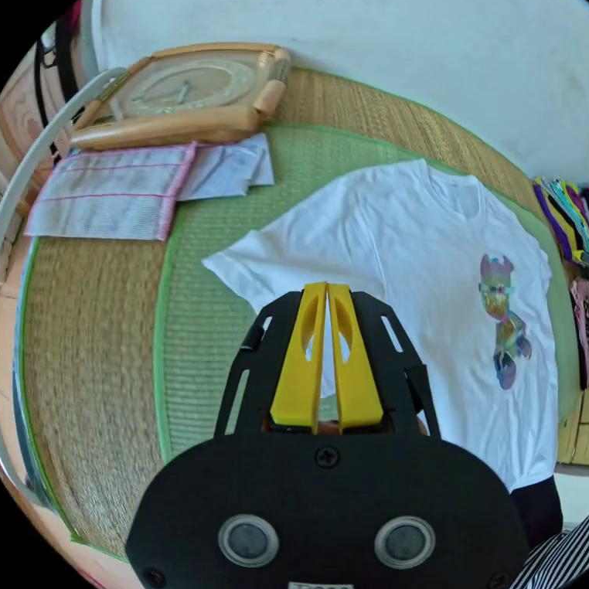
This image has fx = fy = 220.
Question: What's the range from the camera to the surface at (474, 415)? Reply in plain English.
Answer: The surface at (474, 415) lies at roughly 0.217 m from the camera.

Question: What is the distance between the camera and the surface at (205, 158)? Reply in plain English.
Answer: The distance from the camera to the surface at (205, 158) is 0.249 m.

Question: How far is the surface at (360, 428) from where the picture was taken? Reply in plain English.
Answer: The range from the camera to the surface at (360, 428) is 0.059 m.

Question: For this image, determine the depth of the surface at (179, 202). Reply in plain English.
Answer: Measured from the camera, the surface at (179, 202) is 0.236 m away.

